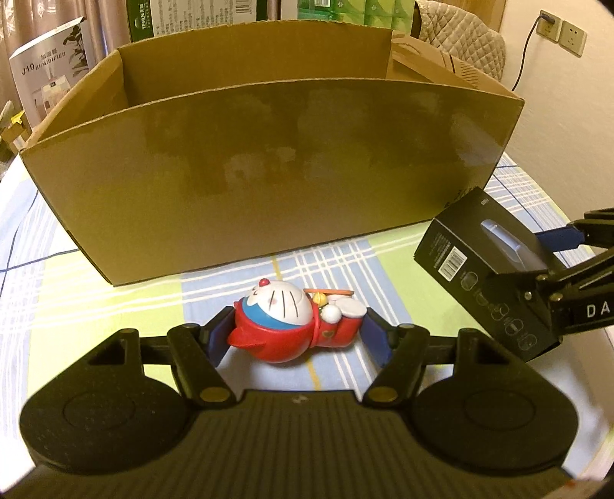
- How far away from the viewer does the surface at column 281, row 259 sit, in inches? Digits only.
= 8.1
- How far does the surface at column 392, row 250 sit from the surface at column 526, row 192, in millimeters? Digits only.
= 245
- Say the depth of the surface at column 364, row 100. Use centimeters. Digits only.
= 12.5
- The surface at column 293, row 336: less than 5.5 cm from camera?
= No.
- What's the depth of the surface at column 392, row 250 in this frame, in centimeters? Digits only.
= 21.6
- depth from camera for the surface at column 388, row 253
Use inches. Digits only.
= 8.4
